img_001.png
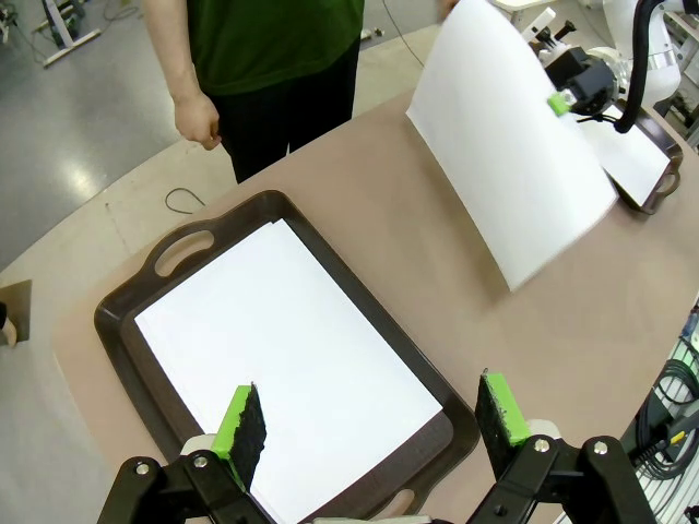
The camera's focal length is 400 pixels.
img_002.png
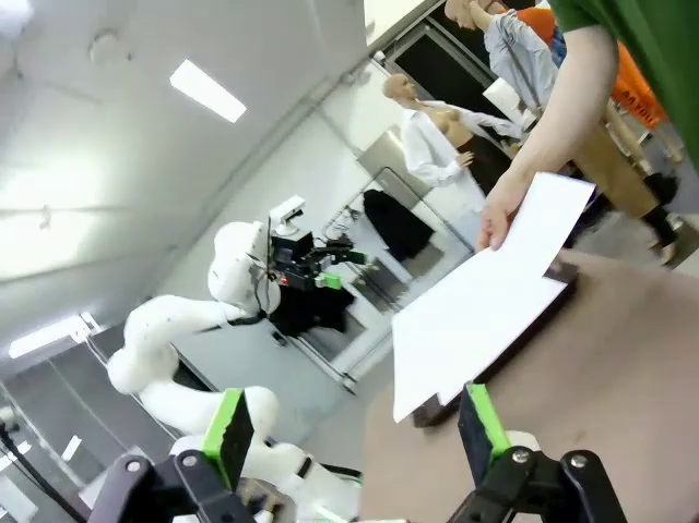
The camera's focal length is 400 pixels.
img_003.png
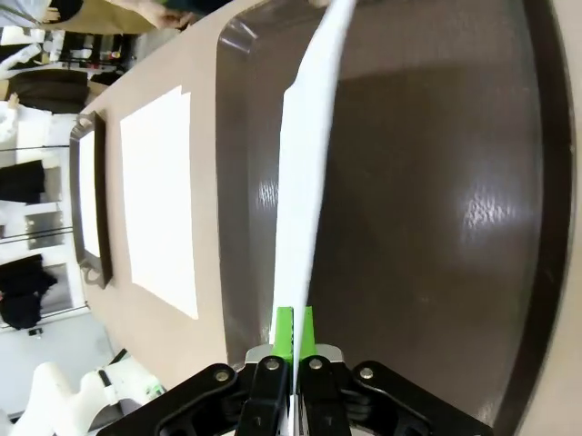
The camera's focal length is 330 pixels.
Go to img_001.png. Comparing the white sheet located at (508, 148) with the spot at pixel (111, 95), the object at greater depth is the spot at pixel (111, 95).
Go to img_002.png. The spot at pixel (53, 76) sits 121.8 centimeters from the camera.
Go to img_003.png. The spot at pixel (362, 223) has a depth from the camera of 23.2 centimeters.
